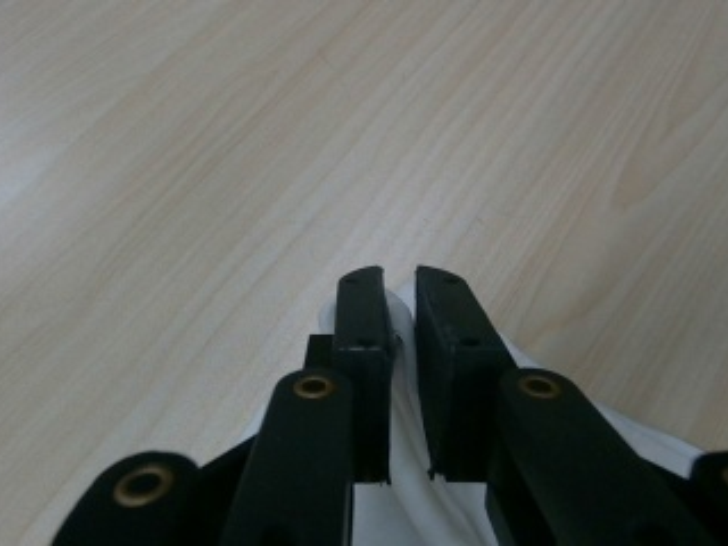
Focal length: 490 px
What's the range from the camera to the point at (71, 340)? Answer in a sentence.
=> The point at (71, 340) has a depth from the camera of 200 mm.
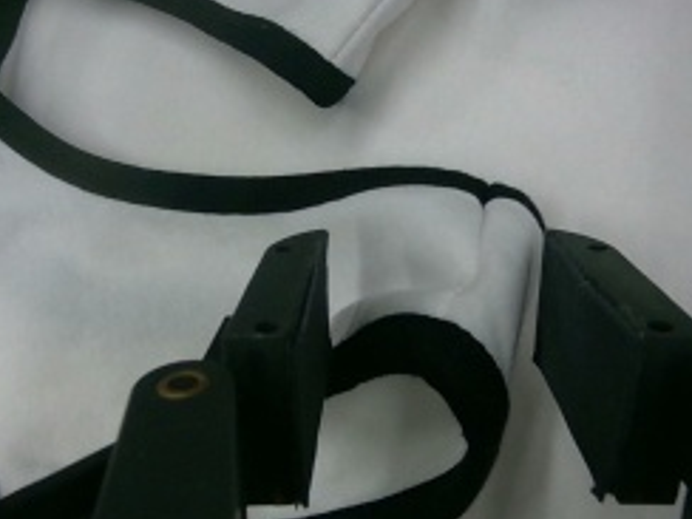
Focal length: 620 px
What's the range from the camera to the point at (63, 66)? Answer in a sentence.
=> The point at (63, 66) has a depth from the camera of 177 mm.
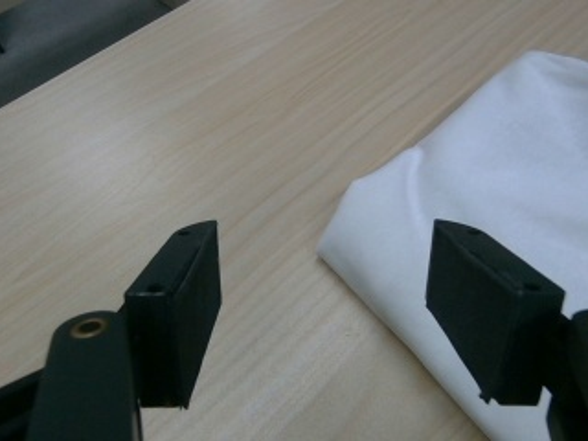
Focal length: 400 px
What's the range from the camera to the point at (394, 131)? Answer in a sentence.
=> The point at (394, 131) has a depth from the camera of 247 mm.
